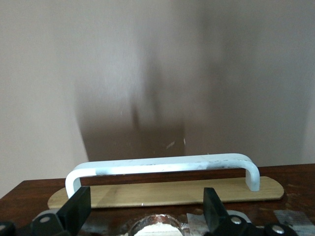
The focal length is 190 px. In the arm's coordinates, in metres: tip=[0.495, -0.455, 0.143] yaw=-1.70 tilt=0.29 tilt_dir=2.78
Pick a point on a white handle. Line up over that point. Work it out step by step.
White handle: at (162, 166)
Spot straight below the gripper: (158, 125)
Offset right in the picture ≈ 0.014 m
Offset up in the picture ≈ 0.025 m, after correcting for the viewing angle (in raw pixels, the point is below the landing spot)
Picture right, in the arm's axes = (cos(yaw), sin(yaw)) = (cos(-1.70), sin(-1.70)) = (-0.129, -0.992)
Picture up, in the arm's axes = (-sin(yaw), cos(yaw)) = (0.992, -0.129)
Move = offset right × picture right + offset up × picture up = 0.014 × (-0.129, -0.992) + 0.025 × (0.992, -0.129) = (0.023, -0.017) m
Goal = tip + move = (0.495, -0.455) + (0.023, -0.017) = (0.518, -0.472) m
Length of the move = √(0.023² + (-0.017)²) = 0.029 m
Lined up before moving (within 0.02 m)? 0.029 ≥ 0.02, so no
